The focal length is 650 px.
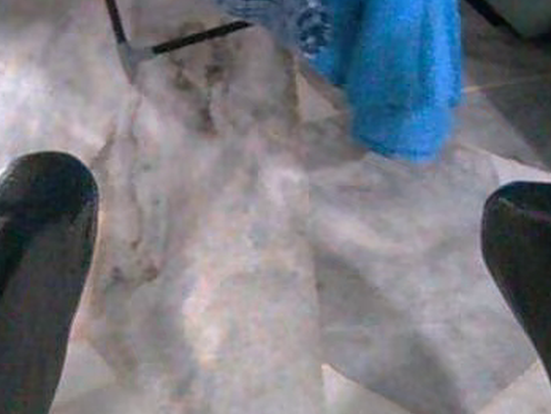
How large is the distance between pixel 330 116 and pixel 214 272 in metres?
0.321

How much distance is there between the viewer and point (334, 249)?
86.3 centimetres

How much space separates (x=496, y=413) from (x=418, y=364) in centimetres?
9.8

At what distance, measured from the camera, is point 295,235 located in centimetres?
87.3

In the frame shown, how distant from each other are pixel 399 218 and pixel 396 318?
0.149 metres

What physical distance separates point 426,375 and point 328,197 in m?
0.272

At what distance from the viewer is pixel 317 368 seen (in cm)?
77.3

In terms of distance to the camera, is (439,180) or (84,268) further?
(439,180)

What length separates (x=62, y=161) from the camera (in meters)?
0.095

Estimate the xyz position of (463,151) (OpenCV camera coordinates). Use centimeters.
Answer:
(28.1, -8.4, 96.4)

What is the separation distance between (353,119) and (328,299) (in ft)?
0.831

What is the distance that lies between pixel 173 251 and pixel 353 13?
404mm

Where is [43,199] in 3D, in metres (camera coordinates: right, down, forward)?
(-0.030, -0.001, 0.081)

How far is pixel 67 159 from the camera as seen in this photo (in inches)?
3.76

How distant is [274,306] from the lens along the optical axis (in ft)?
2.674

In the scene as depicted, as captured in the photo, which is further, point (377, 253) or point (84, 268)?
point (377, 253)

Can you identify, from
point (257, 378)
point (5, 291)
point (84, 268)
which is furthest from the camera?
point (257, 378)

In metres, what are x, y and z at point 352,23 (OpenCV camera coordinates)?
(0.075, -0.182, 0.623)

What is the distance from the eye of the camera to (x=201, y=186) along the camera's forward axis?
91.6 centimetres

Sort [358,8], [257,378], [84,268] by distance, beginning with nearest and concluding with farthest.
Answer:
[84,268]
[358,8]
[257,378]

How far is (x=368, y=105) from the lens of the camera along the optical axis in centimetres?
64.5

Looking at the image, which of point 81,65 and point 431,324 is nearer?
point 431,324

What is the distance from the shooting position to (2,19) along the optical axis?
1.119m
